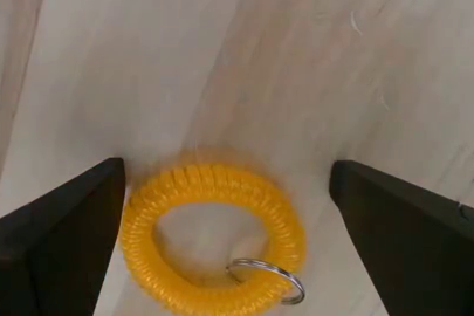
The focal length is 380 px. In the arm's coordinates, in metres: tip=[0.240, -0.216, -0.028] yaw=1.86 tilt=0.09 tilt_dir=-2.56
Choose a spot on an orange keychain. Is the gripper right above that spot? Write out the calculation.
Orange keychain: pixel (212, 241)
Where the gripper would land: (235, 177)
Offset right in the image ≈ -0.007 m
Offset up in the image ≈ -0.013 m
Image right, in the arm's axes = (cos(yaw), sin(yaw)) = (cos(1.86), sin(1.86)) = (-0.285, 0.958)
Image up, in the arm's axes = (-sin(yaw), cos(yaw)) = (-0.958, -0.285)
Move = offset right · image right + offset up · image up = -0.007 · (-0.285, 0.958) + (-0.013) · (-0.958, -0.285) = (0.014, -0.003) m
Goal = tip + move = (0.240, -0.216) + (0.014, -0.003) = (0.254, -0.219) m
Length of the move = √(0.014² + (-0.003)²) = 0.014 m
Lined up (within 0.02 m)? 0.014 < 0.02, so yes
